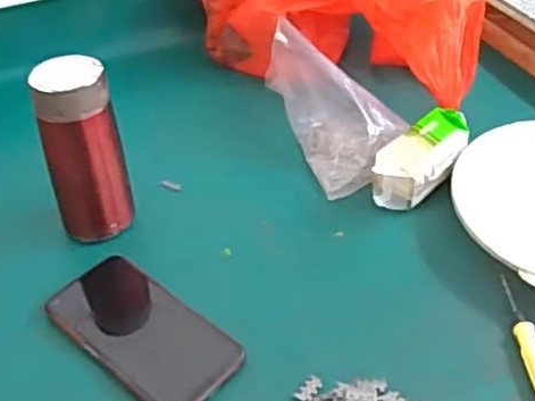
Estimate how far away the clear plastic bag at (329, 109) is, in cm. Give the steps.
Edge pixels: (277, 22), (405, 132)
True size ≈ 17.7 cm
Apparent size = √((405 - 277)² + (132 - 22)²) = 169 px
Focal length ≈ 700 px
Distance from the camera = focal length · true size / apparent size = 700 · 17.7 / 169 = 73.3 cm
